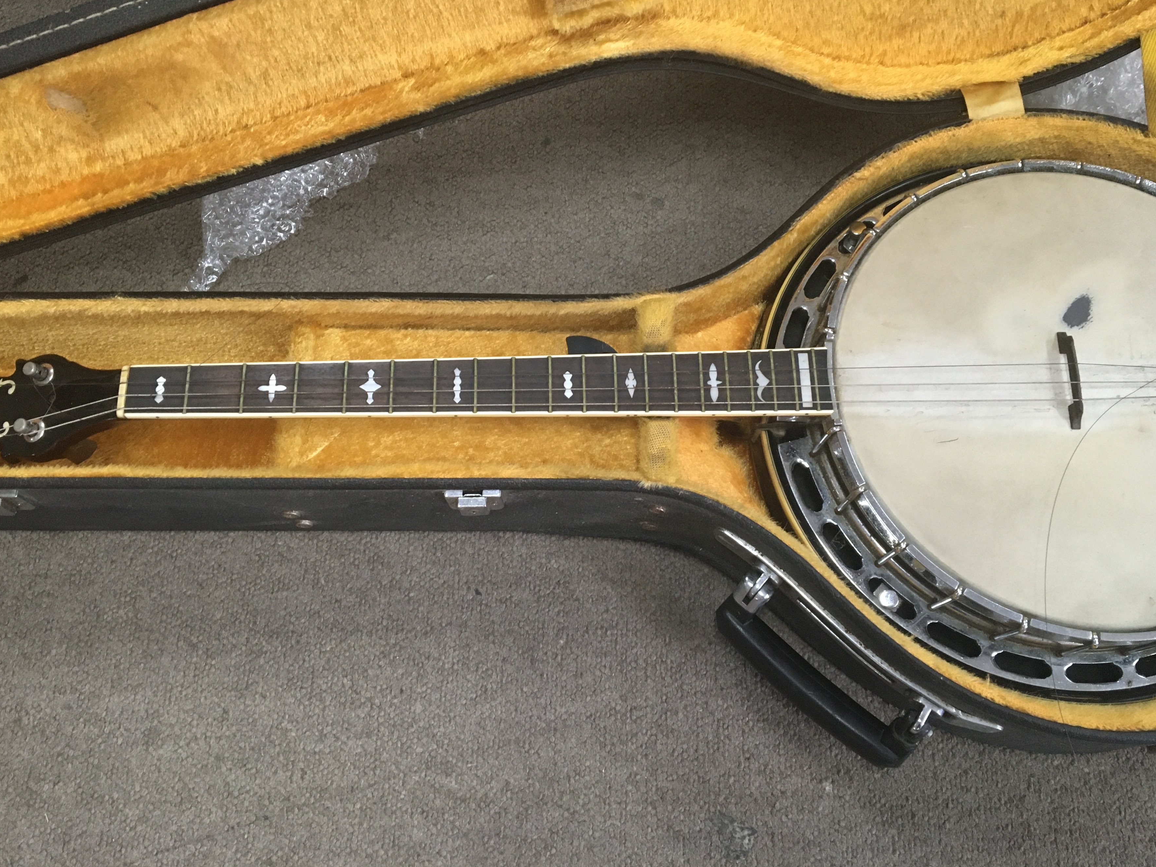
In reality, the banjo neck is 4 centimetres wide.
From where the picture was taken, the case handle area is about 66 centimetres away.
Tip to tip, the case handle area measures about 15 centimetres.
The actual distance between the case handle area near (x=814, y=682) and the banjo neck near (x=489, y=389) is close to 27 centimetres.
